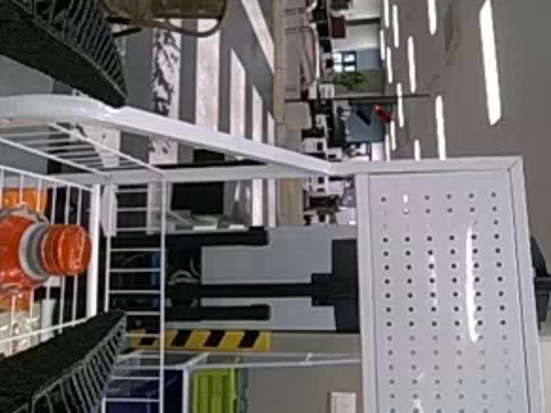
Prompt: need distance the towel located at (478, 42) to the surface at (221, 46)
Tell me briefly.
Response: No towel in view, so I can't say.

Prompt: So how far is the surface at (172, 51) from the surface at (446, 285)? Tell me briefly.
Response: It's about 2884 millimetres.

